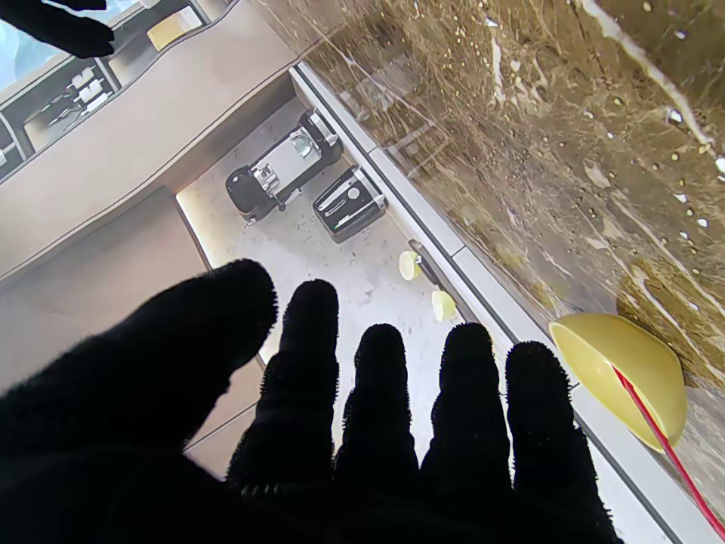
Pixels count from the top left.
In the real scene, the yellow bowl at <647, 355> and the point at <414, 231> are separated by 16.3 in, point to point.
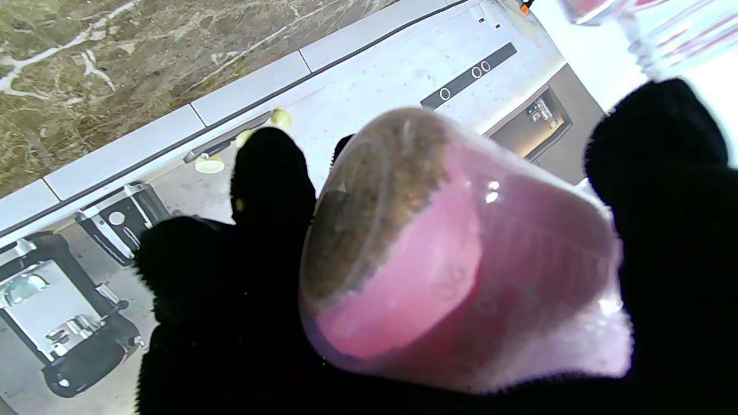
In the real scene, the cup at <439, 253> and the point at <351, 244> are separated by 0.8 in, point to point.
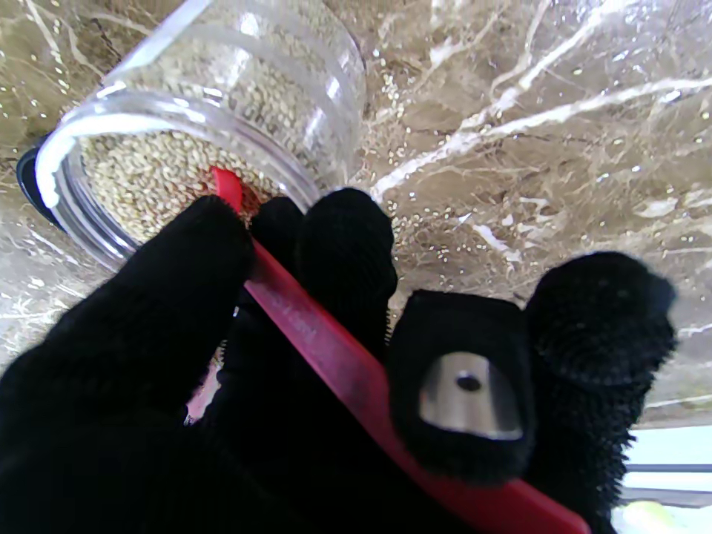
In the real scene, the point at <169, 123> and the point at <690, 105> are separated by 7.5 in, point to point.
